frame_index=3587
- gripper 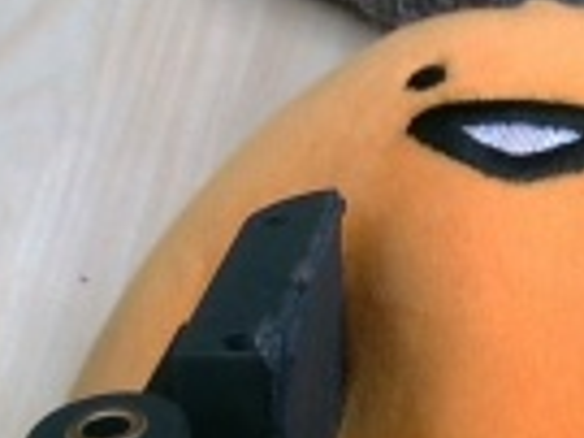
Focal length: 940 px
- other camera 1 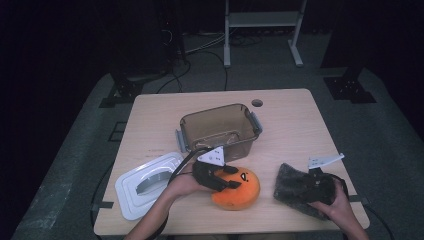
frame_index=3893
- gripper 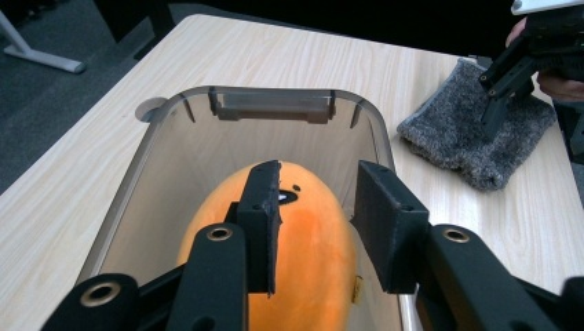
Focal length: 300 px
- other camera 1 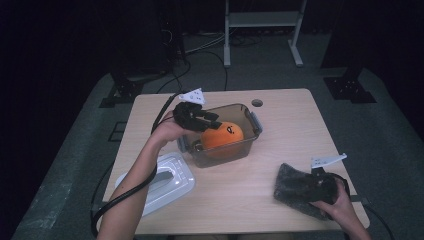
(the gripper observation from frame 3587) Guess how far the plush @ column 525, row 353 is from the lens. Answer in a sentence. The camera sees the plush @ column 525, row 353 at a depth of 7.8 cm.
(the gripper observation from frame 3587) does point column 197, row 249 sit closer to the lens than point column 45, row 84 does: yep
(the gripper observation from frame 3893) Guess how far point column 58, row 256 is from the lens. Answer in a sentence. From where the picture was taken, point column 58, row 256 is about 28.3 cm away.
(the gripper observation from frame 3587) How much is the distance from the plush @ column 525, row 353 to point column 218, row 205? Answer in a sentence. The vector from the plush @ column 525, row 353 to point column 218, row 205 has a length of 4.6 cm.
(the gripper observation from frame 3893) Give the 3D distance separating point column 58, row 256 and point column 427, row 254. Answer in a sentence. The distance of point column 58, row 256 from point column 427, row 254 is about 33.8 cm.
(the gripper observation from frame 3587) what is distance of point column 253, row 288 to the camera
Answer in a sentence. From the look of it, point column 253, row 288 is 7.7 cm from the camera.
